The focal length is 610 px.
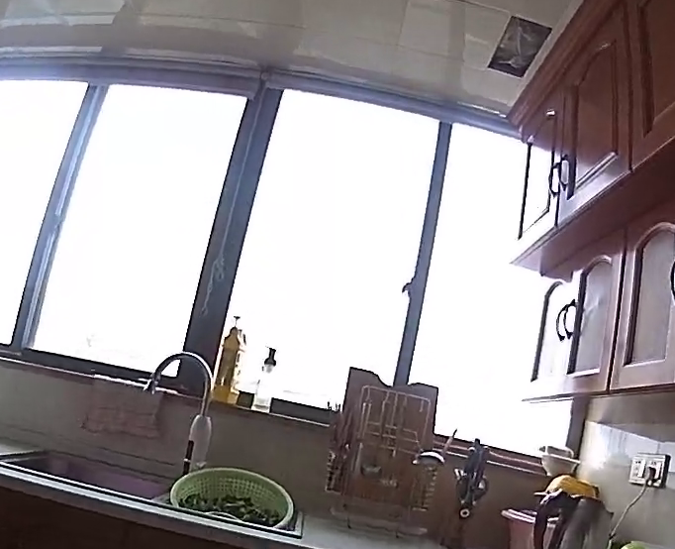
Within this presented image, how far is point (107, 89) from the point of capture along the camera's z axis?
2253mm

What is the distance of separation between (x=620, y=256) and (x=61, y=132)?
1977 mm

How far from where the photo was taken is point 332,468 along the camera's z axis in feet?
5.07

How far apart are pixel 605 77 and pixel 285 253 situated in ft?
3.93

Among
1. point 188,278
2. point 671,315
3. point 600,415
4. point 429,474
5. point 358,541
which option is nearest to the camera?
point 671,315

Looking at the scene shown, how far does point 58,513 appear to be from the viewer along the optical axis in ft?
3.70

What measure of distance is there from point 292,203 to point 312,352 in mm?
538

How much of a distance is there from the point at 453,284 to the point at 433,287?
7.3 centimetres

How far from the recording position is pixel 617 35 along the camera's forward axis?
1.34 m

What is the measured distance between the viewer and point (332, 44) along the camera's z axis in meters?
2.03

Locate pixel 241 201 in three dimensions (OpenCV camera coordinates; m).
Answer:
(-0.331, -0.264, 2.136)

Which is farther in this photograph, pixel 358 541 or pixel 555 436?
pixel 555 436

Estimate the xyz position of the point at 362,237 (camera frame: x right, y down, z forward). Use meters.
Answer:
(0.088, -0.132, 2.140)

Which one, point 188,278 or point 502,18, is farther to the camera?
point 188,278

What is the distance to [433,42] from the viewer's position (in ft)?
6.20

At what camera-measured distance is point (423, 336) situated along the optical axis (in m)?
2.05

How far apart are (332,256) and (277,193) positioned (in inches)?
11.88

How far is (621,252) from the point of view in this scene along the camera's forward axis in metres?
1.40

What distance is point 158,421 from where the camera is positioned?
1.71 metres

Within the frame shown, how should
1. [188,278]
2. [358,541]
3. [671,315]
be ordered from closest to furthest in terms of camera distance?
[671,315] → [358,541] → [188,278]

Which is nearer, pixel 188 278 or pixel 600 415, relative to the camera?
pixel 600 415

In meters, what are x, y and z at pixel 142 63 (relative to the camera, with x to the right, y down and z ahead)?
(-0.729, -0.869, 2.237)

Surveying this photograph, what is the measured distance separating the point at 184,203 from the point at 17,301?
70.4 cm
